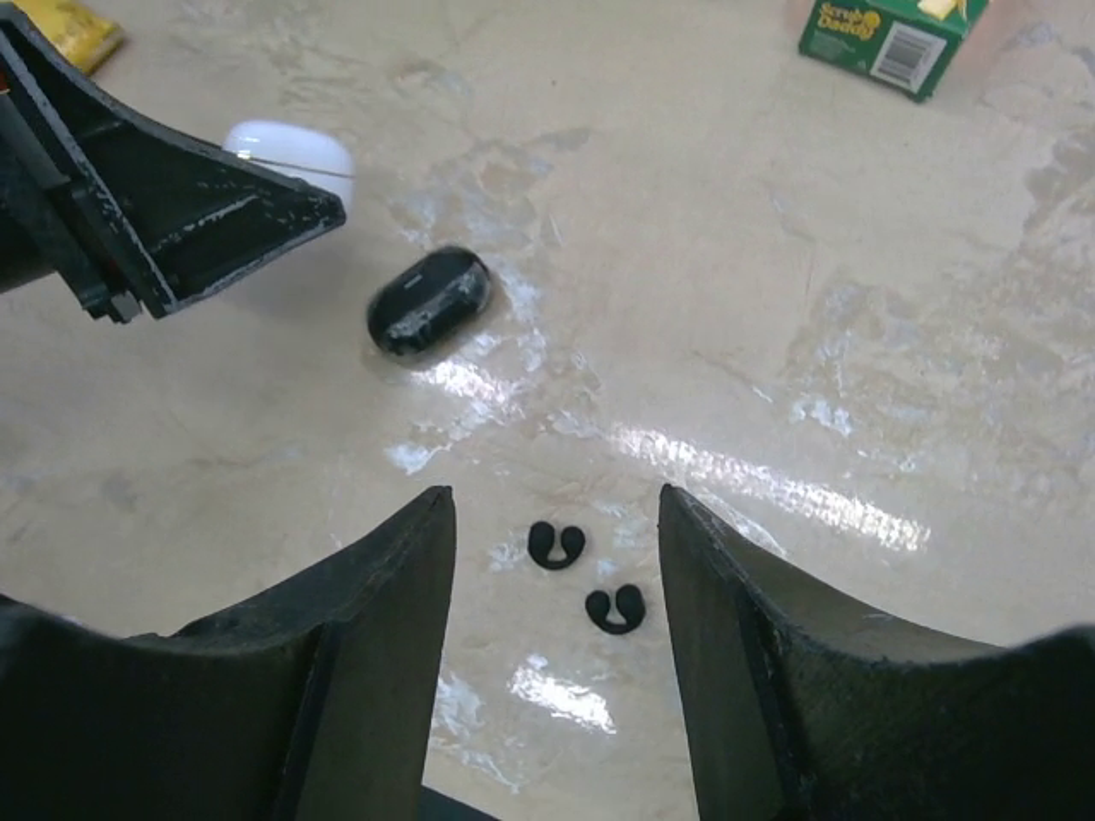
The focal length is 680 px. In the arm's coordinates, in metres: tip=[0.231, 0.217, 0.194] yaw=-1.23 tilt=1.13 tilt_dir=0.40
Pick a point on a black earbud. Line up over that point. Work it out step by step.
Black earbud: at (628, 597)
Going straight down, the gripper lands at: (610, 551)
Gap right in the picture ≈ 0.009 m
Gap up in the picture ≈ -0.022 m
Picture right, in the arm's axes = (cos(yaw), sin(yaw)) = (cos(-1.23), sin(-1.23)) = (0.334, -0.942)
Picture up, in the arm's axes = (-sin(yaw), cos(yaw)) = (0.942, 0.334)
Move = gap right × picture right + gap up × picture up = 0.009 × (0.334, -0.942) + (-0.022) × (0.942, 0.334) = (-0.018, -0.016) m
Target = tip + move = (0.231, 0.217) + (-0.018, -0.016) = (0.213, 0.201) m
Distance to move = √((-0.018)² + (-0.016)²) = 0.024 m
Lined up before the move (within 0.02 m)? 0.024 ≥ 0.02, so no
